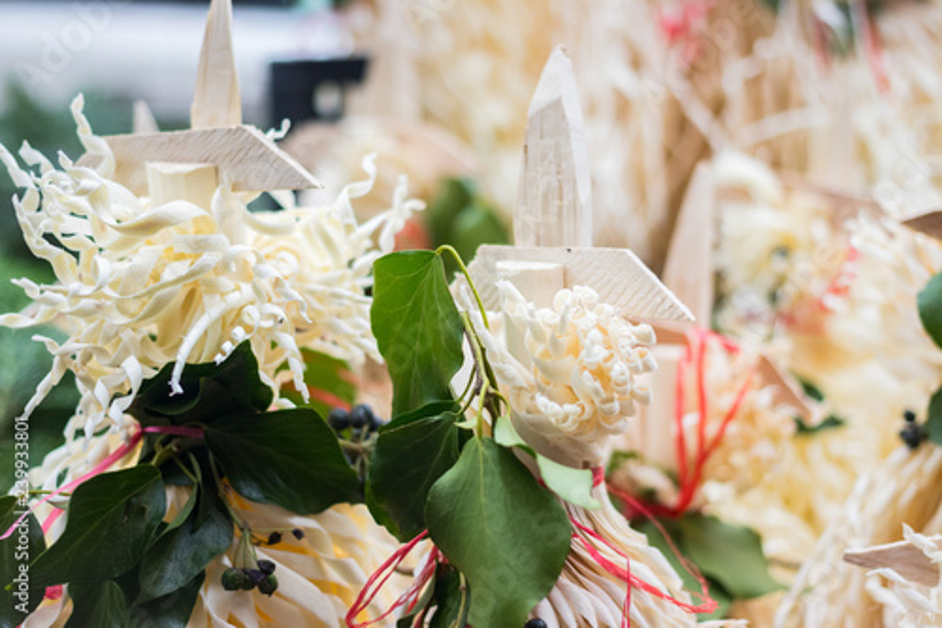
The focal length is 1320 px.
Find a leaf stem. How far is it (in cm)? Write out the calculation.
Location: (468, 278)
Endpoints: (447, 246), (488, 329)
Size in the image = √((488 − 447)² + (329 − 246)²) = 93 px
Physical size ≈ 3.0 cm
Depth = focal length × physical size ÷ size in the image = 1320 × 3.0 ÷ 93 = 42.6 cm
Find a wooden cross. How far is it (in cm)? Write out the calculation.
Location: (566, 217)
Endpoints: (551, 55), (624, 315)
Size in the image = √((624 − 551)² + (315 − 55)²) = 270 px
Physical size ≈ 9.3 cm
Depth = focal length × physical size ÷ size in the image = 1320 × 9.3 ÷ 270 = 45.5 cm
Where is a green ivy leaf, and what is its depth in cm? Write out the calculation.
Location: (417, 327)
Endpoints: (407, 251), (426, 404)
Size in the image = √((426 − 407)² + (404 − 251)²) = 154 px
Physical size ≈ 5.2 cm
Depth = focal length × physical size ÷ size in the image = 1320 × 5.2 ÷ 154 = 44.6 cm
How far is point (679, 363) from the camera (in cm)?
60.7
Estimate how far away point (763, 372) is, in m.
0.614
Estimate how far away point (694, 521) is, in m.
0.611
